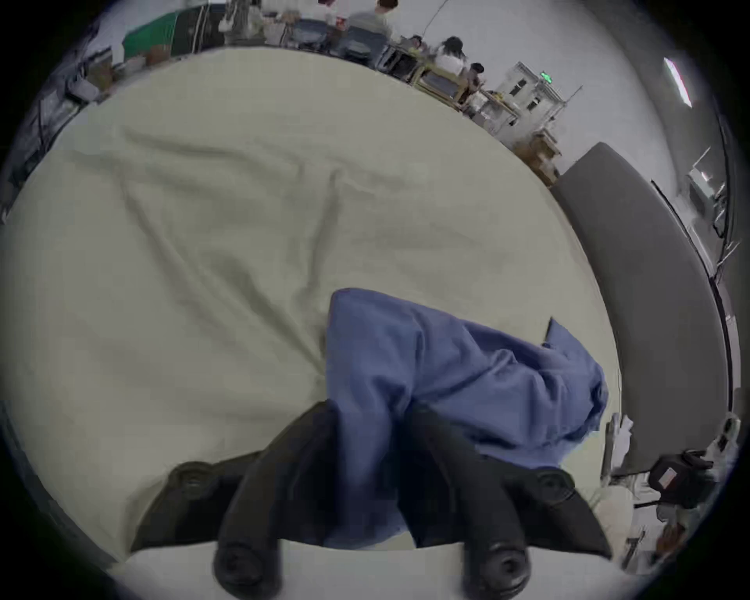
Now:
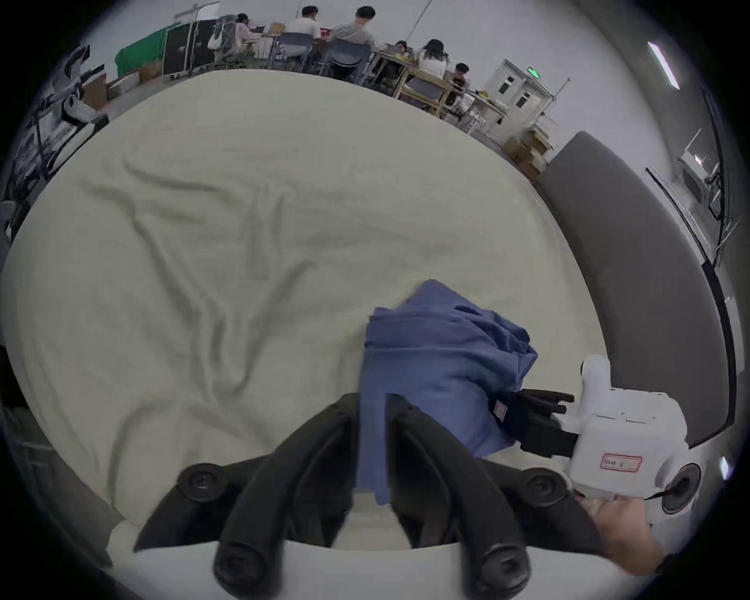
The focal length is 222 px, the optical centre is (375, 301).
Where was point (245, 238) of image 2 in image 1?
[290, 225]
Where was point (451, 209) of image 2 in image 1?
[503, 214]
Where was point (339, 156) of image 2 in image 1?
[389, 138]
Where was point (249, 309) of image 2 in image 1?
[309, 339]
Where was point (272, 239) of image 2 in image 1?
[331, 231]
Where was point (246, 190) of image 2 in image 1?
[284, 161]
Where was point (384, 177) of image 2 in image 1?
[440, 170]
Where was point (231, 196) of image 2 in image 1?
[264, 166]
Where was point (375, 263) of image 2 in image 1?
[455, 273]
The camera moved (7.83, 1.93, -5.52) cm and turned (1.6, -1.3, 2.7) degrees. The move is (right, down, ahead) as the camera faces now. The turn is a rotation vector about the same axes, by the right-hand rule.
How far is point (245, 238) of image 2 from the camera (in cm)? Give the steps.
Match in image 1: (290, 225)
Lens distortion: too large to triangulate
Depth ≈ 20.5 cm
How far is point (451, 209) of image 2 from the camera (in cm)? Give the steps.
Match in image 1: (503, 214)
Lens distortion: too large to triangulate
Depth ≈ 37.6 cm
